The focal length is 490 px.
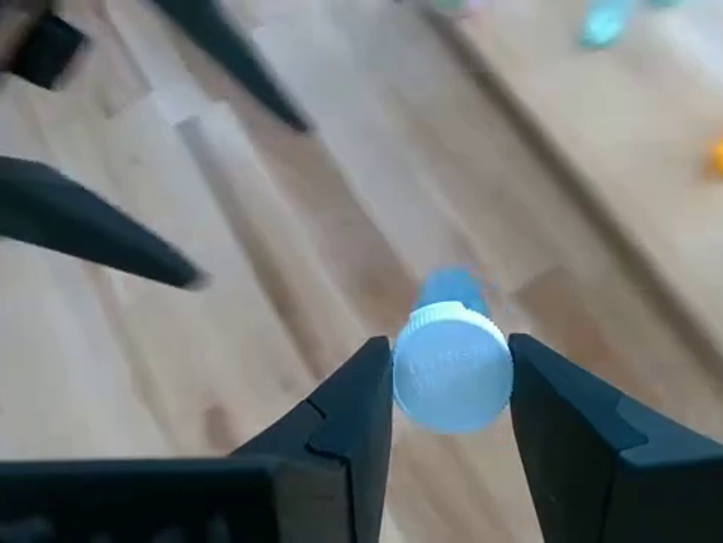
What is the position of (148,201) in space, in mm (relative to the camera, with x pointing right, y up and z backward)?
(-154, 51, -370)

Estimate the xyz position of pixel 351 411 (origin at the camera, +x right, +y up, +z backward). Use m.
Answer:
(-0.001, -0.020, -0.070)

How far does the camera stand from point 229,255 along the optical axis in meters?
0.345

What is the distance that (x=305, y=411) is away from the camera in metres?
0.071

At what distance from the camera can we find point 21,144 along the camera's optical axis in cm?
40.7

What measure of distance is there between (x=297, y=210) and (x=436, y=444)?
180 millimetres

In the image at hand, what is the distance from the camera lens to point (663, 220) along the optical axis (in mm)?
256

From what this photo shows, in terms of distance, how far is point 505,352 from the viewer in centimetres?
9.7

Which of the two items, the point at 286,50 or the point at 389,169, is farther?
the point at 286,50

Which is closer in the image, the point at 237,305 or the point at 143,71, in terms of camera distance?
the point at 237,305

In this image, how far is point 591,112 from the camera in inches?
11.22

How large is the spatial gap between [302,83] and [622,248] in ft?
0.865

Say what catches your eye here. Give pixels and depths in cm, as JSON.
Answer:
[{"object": "white cap", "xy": [451, 370], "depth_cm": 9.8}]

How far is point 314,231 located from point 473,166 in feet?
0.393

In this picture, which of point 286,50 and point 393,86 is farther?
point 286,50

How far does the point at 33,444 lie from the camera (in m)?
0.324

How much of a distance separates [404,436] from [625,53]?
0.904ft

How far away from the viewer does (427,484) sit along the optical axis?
0.277 m
